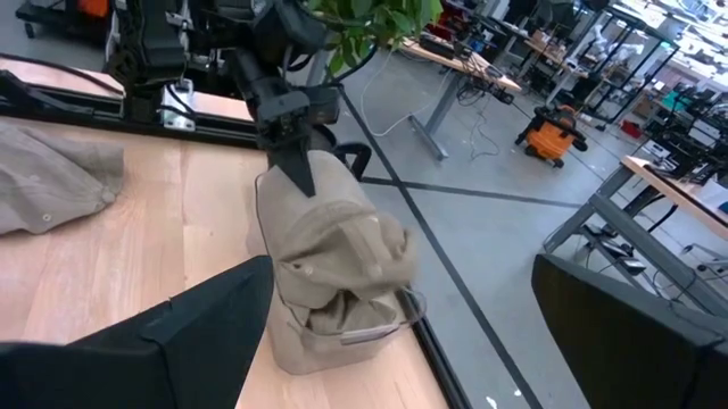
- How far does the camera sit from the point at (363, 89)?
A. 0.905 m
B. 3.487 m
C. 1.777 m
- B.
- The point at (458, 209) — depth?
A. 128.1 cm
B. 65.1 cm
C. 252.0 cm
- C.
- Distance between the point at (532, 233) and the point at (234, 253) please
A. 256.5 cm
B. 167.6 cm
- A.
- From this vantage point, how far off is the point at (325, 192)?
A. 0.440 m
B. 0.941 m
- A.
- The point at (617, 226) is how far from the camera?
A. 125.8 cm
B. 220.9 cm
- B.
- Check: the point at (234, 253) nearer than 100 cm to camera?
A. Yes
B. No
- A.
